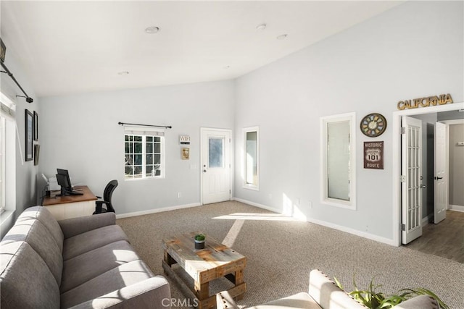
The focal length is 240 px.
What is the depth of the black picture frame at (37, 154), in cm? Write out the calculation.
Endpoints: (37, 144), (36, 165)
Physical size ≈ 35.0 cm
Size in the image = √((37 - 36)² + (165 - 144)²) = 21 px
Depth = focal length × physical size / size in the image = 240 × 35.0 / 21 = 400.0 cm
